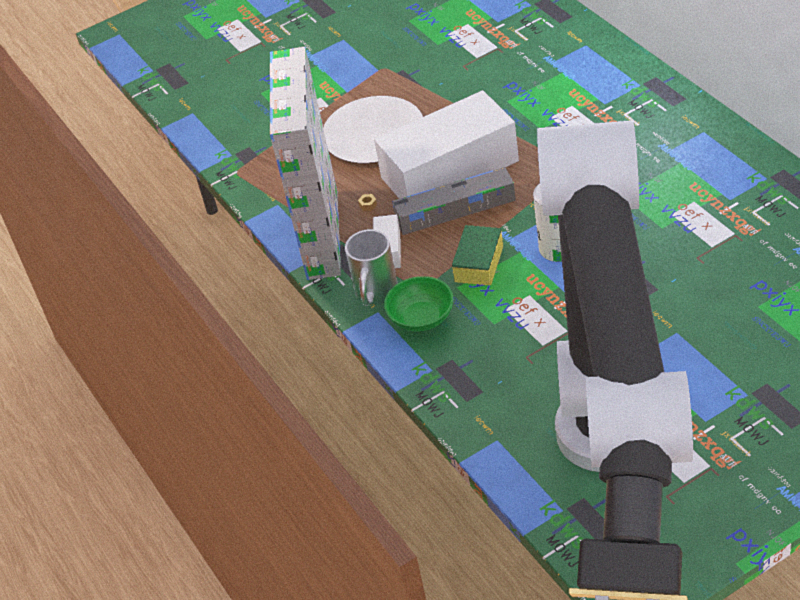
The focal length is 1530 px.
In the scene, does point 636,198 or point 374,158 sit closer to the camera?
point 636,198

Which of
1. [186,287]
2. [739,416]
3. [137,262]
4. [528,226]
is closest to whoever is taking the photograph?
[186,287]

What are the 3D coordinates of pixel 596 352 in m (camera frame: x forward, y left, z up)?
(1.722, -0.221, -0.059)

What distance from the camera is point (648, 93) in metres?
2.62

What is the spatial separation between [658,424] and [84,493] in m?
1.72

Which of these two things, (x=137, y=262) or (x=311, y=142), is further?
(x=311, y=142)

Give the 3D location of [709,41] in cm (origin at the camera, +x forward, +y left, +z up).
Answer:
(252.4, -50.9, 42.6)

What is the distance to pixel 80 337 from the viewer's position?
2.96 metres

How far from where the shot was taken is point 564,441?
2083mm

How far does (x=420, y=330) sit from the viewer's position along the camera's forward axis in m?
2.28

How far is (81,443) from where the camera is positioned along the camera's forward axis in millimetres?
3192

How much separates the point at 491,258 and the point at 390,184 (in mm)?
278

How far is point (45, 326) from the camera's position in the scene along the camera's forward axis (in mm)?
3451

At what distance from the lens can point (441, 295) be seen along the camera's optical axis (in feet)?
7.65

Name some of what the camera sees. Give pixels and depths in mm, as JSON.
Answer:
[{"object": "mug", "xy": [371, 266], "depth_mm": 2302}, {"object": "sponge", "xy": [477, 255], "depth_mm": 2348}]

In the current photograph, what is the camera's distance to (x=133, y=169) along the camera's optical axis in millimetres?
3798

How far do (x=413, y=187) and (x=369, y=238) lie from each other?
161 millimetres

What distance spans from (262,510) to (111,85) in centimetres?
225.4
